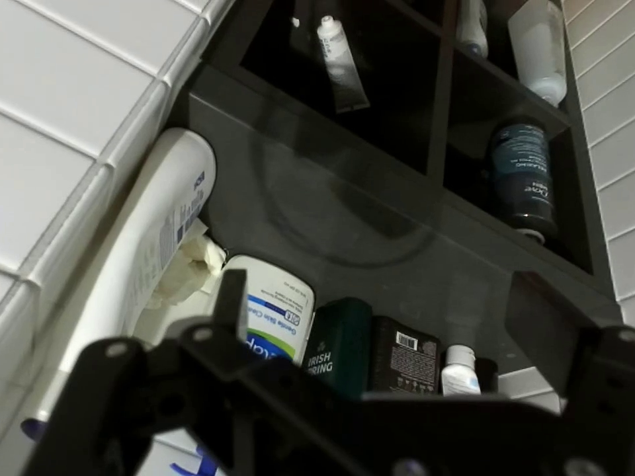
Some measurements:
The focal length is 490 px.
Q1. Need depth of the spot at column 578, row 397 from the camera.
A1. Depth: 0.090 meters.

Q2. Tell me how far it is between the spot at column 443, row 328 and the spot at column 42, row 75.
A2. Somewhere around 0.408 meters.

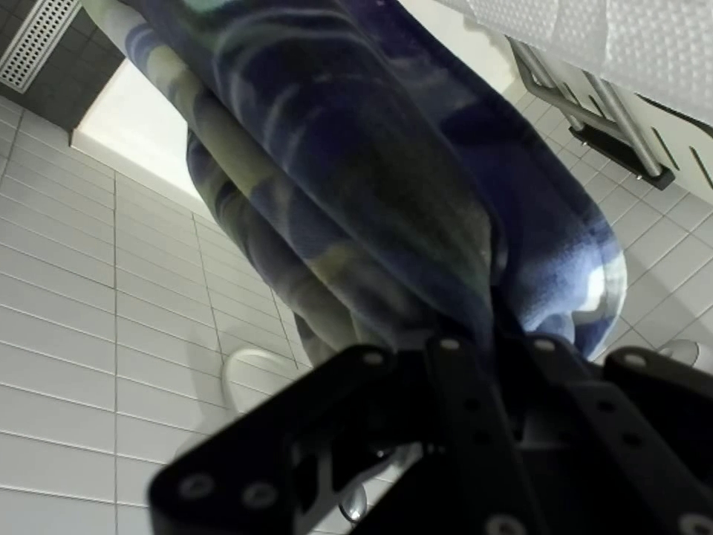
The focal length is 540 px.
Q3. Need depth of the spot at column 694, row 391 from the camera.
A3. Depth: 0.107 meters.

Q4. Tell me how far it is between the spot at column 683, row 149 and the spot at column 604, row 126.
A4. Somewhere around 0.222 meters.

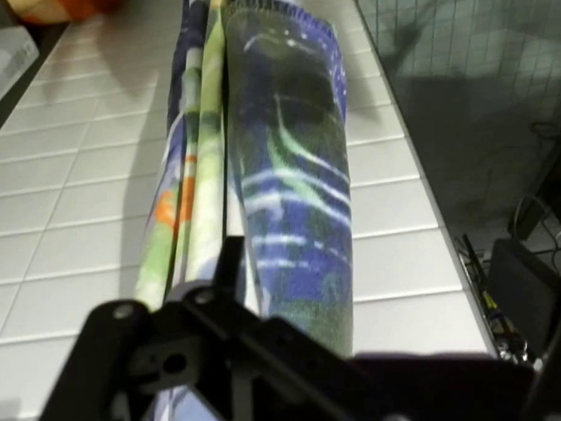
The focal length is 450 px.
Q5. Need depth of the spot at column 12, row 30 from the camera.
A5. Depth: 0.783 meters.

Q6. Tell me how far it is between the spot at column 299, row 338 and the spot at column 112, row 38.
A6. Somewhere around 0.939 meters.

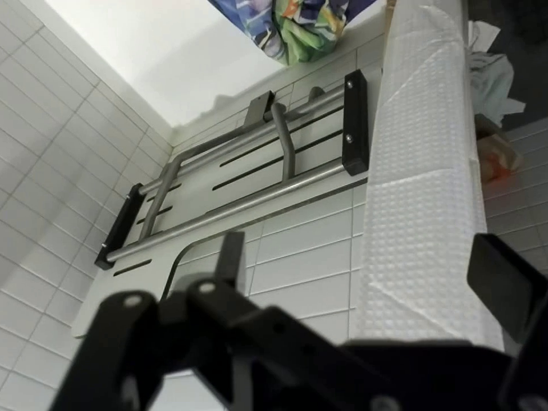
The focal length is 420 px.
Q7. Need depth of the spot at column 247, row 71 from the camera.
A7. Depth: 1.528 meters.

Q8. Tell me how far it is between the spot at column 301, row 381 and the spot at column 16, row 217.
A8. Somewhere around 1.261 meters.

